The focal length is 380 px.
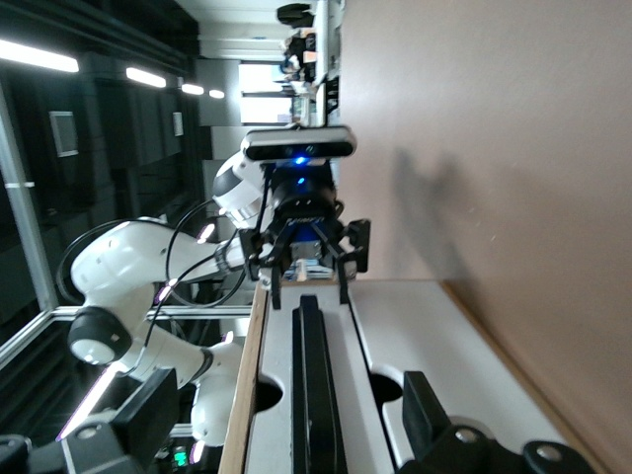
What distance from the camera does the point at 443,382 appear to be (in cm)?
25.3

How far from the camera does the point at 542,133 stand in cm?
24.9

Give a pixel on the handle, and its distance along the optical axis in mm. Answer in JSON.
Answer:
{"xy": [317, 375], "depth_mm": 214}

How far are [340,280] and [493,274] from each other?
133mm

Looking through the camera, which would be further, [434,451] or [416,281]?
[416,281]

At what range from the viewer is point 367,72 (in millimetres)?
836

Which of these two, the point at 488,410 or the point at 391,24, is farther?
the point at 391,24

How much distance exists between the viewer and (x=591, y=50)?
20.8 cm

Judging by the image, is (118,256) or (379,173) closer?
(118,256)

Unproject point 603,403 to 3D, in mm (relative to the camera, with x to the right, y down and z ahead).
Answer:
(150, 87, 199)

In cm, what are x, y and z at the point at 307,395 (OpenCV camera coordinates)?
(-0.6, 8.2, 19.9)

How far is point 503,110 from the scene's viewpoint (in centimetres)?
29.7

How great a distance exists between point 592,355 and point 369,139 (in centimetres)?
68.0

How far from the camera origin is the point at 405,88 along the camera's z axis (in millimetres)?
556

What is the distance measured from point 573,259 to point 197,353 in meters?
0.754

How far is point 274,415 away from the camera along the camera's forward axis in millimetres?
230

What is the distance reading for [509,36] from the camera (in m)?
0.288

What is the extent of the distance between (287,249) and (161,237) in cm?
28.5
